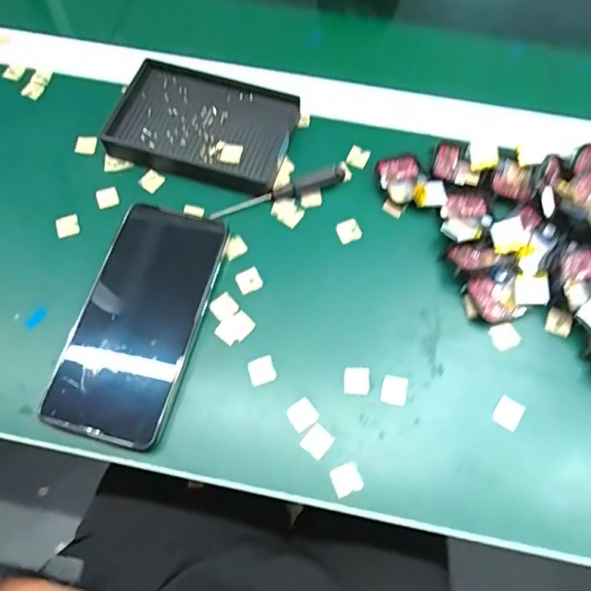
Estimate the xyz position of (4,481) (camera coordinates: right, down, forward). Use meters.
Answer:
(-0.596, 0.382, 0.953)

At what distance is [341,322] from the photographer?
0.33 m

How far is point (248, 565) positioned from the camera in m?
0.40

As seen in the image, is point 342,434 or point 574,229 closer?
point 342,434

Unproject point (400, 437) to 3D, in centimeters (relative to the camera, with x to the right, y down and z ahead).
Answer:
(6.7, 9.1, 29.8)

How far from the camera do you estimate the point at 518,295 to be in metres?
0.33

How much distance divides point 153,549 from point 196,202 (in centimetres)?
29.7

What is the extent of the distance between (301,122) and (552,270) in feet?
0.75

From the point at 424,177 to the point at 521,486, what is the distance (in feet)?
0.74

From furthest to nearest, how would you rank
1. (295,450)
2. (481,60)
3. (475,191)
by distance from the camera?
1. (481,60)
2. (475,191)
3. (295,450)

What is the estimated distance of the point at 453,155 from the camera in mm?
373

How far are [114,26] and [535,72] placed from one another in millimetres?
1092

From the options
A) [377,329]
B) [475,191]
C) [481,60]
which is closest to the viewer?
[377,329]

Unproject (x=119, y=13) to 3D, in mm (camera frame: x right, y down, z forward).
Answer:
(-401, -640, 1056)

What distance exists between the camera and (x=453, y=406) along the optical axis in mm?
305

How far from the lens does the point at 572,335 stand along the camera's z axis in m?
0.32

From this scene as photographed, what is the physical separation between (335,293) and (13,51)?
342mm

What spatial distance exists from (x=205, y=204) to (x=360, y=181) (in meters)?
0.12

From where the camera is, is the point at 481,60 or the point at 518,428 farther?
the point at 481,60

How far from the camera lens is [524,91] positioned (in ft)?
4.28

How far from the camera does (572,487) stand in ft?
0.94

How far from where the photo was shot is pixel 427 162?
1.213ft

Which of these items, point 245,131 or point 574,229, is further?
point 245,131
